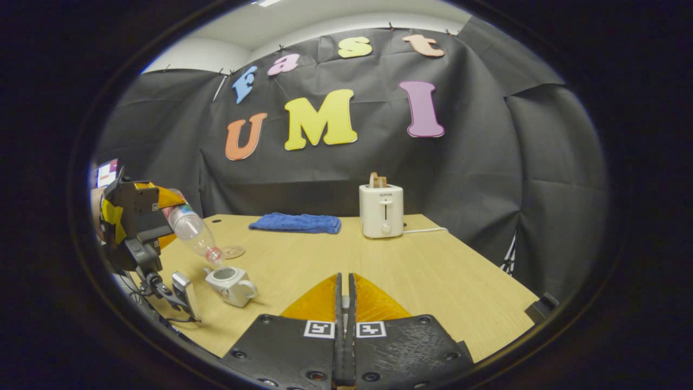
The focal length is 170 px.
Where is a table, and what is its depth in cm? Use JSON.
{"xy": [433, 271], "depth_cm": 29.1}
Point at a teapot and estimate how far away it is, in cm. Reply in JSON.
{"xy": [230, 283], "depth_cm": 17.5}
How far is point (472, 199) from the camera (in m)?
0.577
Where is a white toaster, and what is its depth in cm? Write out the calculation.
Position in the image: (381, 210)
Edges: (359, 209), (403, 209)
Apparent span = 403 - 359 = 44 px
Physical span: about 13.0 cm
Distance = focal length * physical span / apparent span = 170 * 13.0 / 44 = 50.2 cm
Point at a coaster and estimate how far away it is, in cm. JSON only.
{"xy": [233, 251], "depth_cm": 38.7}
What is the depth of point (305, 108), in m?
0.721
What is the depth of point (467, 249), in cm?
35.5
